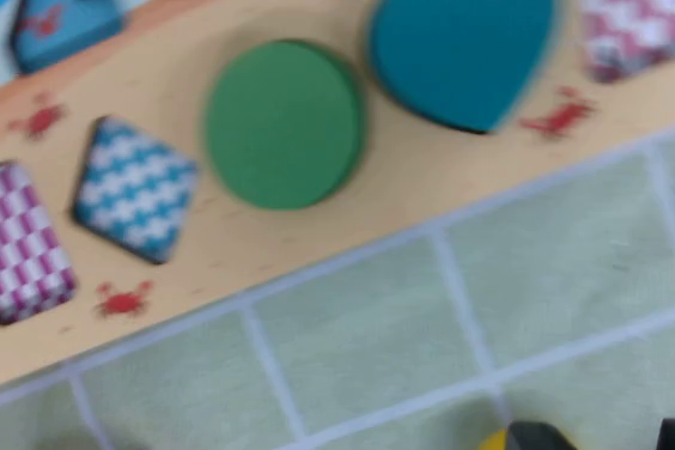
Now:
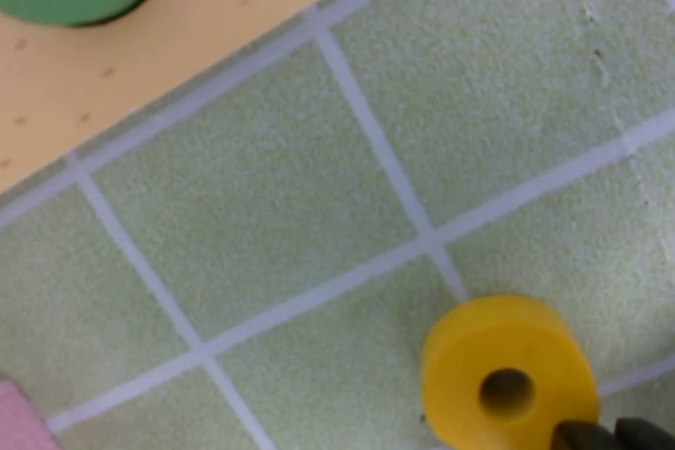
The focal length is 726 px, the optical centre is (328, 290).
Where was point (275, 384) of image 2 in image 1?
out of view
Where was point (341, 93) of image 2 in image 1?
[441, 272]
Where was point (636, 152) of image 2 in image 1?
[635, 337]
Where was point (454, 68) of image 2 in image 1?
[519, 267]
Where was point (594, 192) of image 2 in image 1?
[605, 360]
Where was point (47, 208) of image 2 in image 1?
[212, 324]
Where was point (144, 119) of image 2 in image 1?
[299, 271]
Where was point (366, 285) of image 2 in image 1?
[438, 406]
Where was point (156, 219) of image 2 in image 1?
[292, 341]
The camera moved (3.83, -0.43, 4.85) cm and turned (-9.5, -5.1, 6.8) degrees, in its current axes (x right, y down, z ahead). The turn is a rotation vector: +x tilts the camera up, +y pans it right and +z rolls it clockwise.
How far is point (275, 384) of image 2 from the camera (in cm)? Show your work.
In image 1: out of view, so can't triangulate
Depth by eye ≈ 14.0 cm
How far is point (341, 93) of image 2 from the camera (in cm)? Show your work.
In image 1: (441, 272)
Lens distortion: small
Without the rotation = (441, 272) rotated by (9.5, 5.1, -6.8) degrees = (501, 131)
Shift in x = 501 - 341 = 160 px
Pixels from centre = 501 - 328 = 173 px
Depth = (focal length * move right - pixels from centre * move ahead) / shift = (726 * 3.83 - 173 * 4.85) / 160 = (2780.58 - 839.05) / 160 = 1941.53 / 160 = 12.1 cm
